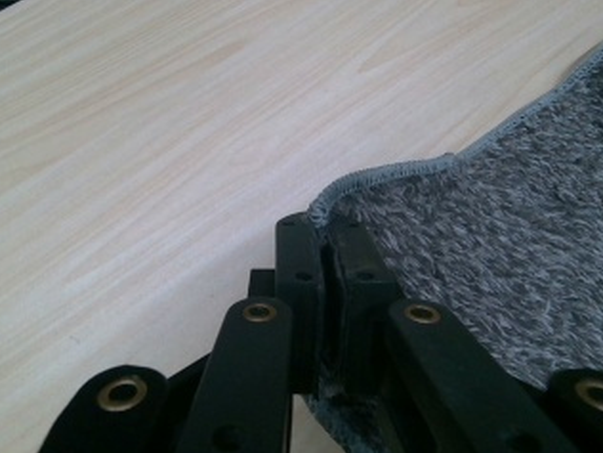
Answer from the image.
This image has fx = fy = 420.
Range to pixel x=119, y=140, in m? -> 0.211 meters.
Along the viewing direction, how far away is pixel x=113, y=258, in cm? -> 18.8 centimeters.
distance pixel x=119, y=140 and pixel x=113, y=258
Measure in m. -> 0.064 meters.
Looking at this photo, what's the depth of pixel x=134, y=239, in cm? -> 19.1 centimeters.
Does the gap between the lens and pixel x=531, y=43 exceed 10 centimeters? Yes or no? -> Yes.
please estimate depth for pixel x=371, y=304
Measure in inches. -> 3.2 inches.
